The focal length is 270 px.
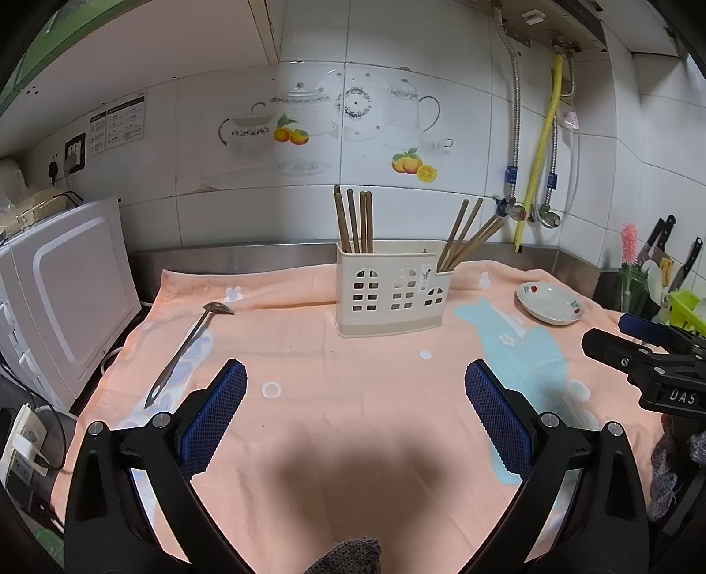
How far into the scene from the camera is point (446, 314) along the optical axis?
51.3 centimetres

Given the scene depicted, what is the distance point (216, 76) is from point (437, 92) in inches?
17.01

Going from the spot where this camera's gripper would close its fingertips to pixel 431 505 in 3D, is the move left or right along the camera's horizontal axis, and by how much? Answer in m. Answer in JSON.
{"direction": "right", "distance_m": 0.072}

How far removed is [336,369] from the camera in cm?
36.5

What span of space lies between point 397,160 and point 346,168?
0.331 feet

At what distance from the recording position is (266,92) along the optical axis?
0.38 meters

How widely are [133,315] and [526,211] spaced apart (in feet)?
2.96

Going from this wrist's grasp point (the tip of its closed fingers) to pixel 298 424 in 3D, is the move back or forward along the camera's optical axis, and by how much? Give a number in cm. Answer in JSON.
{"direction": "forward", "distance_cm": 14.5}

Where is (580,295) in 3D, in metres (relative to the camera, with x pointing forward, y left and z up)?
(0.517, -0.570, -0.025)

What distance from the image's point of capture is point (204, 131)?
38.7cm

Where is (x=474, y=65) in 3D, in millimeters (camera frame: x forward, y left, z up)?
(404, -259, 481)

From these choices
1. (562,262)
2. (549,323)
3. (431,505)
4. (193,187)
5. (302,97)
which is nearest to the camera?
(431,505)

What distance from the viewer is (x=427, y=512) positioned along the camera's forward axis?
18.1cm

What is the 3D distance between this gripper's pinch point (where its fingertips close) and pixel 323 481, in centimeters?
17.8

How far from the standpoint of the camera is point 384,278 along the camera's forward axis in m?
0.40

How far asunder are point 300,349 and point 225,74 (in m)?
0.51

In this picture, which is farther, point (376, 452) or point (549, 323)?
point (549, 323)

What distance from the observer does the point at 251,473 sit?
0.21 m

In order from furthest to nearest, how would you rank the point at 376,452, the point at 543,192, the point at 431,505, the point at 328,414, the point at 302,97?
the point at 543,192 > the point at 302,97 > the point at 328,414 > the point at 376,452 > the point at 431,505

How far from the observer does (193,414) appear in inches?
2.55

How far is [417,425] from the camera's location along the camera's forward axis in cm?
28.2

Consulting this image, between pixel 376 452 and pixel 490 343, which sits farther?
pixel 490 343

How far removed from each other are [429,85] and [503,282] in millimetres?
479

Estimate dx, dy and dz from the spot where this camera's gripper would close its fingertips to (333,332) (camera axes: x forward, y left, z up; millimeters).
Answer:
(314, 37, -42)

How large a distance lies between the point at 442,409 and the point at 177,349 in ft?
1.26

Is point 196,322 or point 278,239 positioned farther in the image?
point 278,239

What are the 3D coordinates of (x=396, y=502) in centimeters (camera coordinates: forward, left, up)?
(19.3, -3.8, -20.4)
